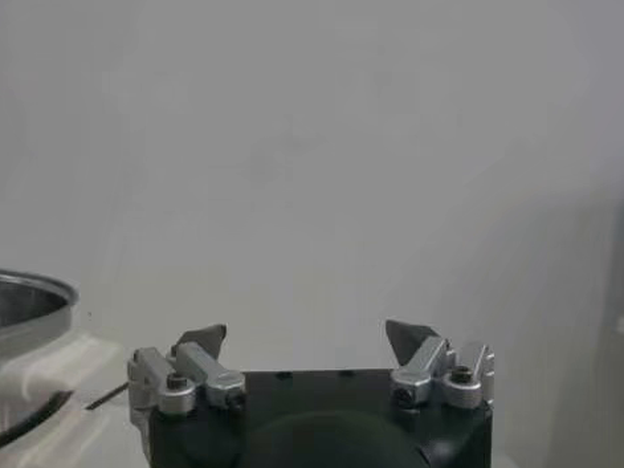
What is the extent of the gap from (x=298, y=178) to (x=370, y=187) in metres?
0.09

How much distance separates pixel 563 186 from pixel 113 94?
578 mm

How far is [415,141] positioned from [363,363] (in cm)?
29.1

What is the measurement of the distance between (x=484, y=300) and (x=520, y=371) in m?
0.11

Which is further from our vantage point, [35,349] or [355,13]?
[355,13]

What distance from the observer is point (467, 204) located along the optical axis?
1.833 feet

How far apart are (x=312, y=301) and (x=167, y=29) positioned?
1.257 ft

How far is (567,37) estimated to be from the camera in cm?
54.8

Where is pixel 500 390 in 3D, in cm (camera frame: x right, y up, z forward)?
(24.6, -20.5, 57.6)

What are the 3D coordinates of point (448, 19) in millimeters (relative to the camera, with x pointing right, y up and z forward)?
(166, 262, 540)

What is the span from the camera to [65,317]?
319 mm

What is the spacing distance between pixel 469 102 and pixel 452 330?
0.29 metres

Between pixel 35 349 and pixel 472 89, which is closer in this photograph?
pixel 35 349

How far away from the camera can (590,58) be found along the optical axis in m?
0.55

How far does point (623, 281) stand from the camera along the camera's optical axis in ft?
1.88

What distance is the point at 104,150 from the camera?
0.54 metres

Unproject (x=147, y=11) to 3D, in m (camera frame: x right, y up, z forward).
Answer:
(-0.202, 0.273, 0.528)

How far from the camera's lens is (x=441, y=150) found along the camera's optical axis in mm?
553

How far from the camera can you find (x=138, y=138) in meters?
0.54

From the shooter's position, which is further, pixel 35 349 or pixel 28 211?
pixel 28 211

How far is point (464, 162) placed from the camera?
555mm
